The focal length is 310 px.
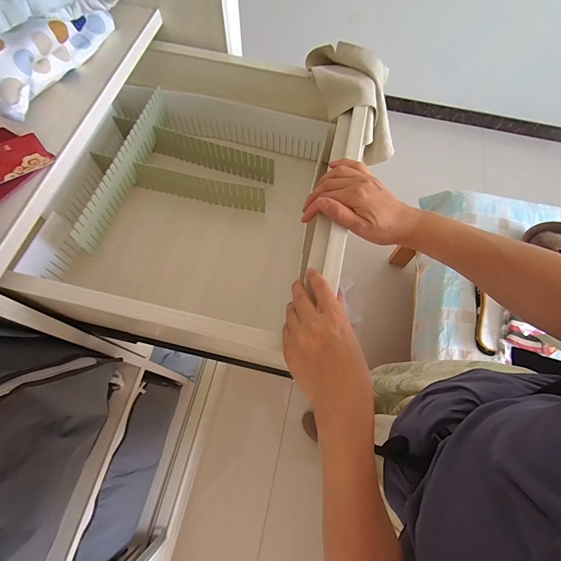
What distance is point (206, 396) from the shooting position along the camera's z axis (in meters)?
1.08

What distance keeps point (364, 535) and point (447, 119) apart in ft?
6.77

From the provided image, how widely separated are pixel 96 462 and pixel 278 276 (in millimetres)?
519

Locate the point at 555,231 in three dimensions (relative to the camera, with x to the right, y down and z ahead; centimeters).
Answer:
(75.7, -13.4, 86.4)

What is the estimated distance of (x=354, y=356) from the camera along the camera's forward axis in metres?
0.29

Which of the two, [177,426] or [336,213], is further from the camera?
[177,426]

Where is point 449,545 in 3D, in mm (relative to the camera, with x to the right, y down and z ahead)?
(136, 213, 252)

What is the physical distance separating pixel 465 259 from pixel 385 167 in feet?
6.16

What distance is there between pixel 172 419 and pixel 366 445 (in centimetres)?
87.4

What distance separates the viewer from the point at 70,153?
375 mm

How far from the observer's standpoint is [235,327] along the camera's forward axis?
336mm

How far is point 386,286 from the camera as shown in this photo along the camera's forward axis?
1.65m

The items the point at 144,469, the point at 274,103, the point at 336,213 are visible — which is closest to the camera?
the point at 336,213

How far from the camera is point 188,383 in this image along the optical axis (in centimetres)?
104.2

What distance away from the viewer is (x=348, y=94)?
46.1cm

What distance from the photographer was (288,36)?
1804mm

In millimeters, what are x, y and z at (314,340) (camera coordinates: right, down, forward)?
(31, 55, 290)

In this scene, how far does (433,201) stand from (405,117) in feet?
3.33

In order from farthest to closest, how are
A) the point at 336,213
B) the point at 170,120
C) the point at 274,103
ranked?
the point at 170,120
the point at 274,103
the point at 336,213

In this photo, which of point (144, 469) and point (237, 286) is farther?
point (144, 469)

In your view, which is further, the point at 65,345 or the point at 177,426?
the point at 177,426

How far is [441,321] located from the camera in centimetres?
87.4

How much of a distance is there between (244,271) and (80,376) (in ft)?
0.92
